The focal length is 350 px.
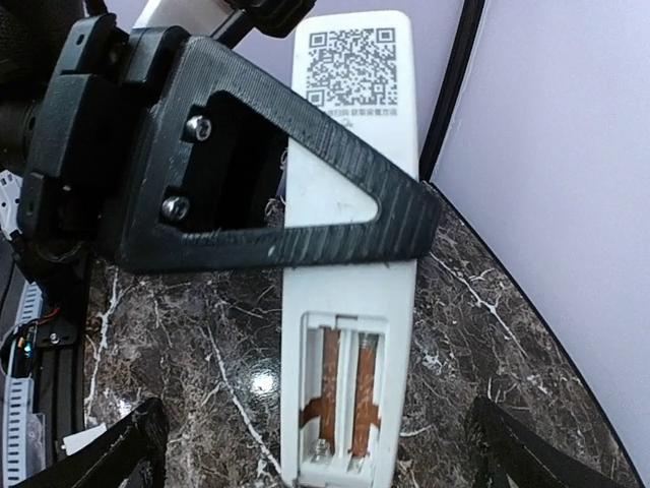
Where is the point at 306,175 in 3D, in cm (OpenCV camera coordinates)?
(-0.2, -1.7, 8.5)

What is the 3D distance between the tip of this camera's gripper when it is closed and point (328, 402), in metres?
0.008

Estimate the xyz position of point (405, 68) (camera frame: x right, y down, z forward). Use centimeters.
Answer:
(2.4, -4.7, 8.2)

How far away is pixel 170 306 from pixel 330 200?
0.441m

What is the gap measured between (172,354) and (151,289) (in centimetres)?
11.6

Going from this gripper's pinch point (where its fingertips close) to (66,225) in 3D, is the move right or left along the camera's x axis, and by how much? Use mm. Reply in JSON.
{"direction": "left", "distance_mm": 66}

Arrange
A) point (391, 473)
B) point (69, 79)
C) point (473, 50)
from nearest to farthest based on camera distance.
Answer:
1. point (69, 79)
2. point (391, 473)
3. point (473, 50)

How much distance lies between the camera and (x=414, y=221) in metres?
0.078

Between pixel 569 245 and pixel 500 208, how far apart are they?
0.169m

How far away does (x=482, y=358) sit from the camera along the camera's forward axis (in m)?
0.453

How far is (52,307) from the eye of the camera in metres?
0.406

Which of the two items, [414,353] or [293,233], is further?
[414,353]

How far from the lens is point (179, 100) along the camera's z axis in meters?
0.077

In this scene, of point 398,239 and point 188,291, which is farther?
point 188,291

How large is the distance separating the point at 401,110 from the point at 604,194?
522 mm

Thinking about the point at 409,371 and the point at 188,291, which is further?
the point at 188,291

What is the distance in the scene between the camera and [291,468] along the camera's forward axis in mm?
91

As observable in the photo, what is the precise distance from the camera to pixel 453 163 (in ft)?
2.372

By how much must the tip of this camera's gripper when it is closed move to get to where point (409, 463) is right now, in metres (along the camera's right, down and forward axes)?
(0.109, 0.202, 0.248)

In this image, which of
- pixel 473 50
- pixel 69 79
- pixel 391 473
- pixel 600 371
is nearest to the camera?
pixel 69 79

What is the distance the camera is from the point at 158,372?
38.6 centimetres

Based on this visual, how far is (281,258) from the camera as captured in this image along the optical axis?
0.082m

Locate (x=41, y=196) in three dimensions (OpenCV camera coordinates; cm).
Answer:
(-6.8, -1.2, 6.7)

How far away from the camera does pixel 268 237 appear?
8.2cm

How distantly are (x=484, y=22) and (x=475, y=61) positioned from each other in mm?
86

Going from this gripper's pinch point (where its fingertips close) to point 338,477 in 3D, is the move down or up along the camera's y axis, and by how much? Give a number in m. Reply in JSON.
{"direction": "down", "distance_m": 0.018}

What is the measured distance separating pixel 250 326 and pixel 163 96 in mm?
409
